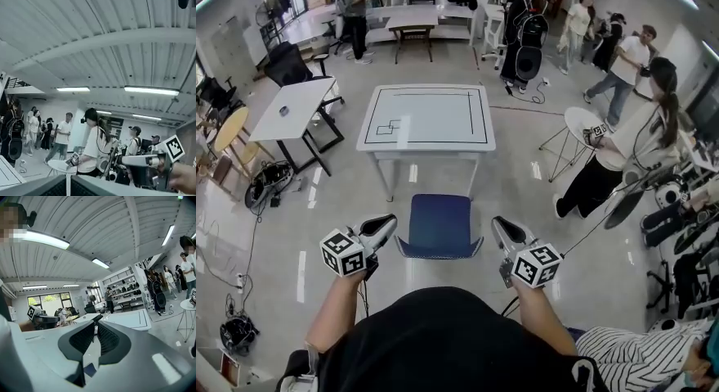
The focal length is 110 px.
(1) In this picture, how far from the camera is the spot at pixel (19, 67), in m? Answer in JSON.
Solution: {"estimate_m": 2.90}
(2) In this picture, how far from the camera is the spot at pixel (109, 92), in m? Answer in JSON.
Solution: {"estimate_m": 4.05}
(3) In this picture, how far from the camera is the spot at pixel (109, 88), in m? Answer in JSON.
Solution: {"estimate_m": 3.72}
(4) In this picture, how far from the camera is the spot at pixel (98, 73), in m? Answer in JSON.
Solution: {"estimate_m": 3.14}
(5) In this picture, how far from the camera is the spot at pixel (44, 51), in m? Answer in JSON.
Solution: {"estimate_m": 2.44}
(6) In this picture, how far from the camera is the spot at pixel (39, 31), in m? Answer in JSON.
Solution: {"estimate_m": 1.84}
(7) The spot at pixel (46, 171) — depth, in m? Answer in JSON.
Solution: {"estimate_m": 2.12}
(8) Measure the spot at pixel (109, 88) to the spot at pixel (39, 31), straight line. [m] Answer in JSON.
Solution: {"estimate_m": 2.54}
